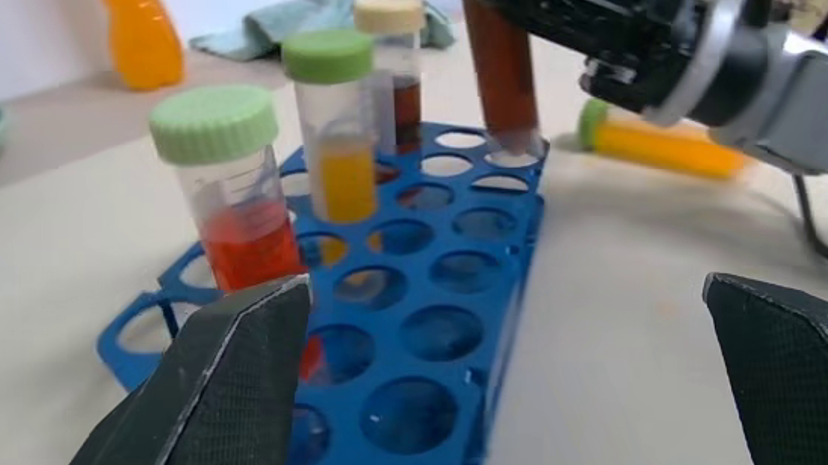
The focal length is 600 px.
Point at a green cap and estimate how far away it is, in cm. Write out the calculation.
Position in the image: (213, 124)
Edges: (151, 135), (273, 114)
Apparent span = √((273 − 151)² + (135 − 114)²) = 124 px
True span ≈ 3.4 cm
Depth = focal length × true span / apparent span = 600 × 3.4 / 124 = 16.5 cm
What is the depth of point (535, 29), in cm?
26.2
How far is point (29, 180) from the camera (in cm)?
40.3
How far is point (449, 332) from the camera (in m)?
0.20
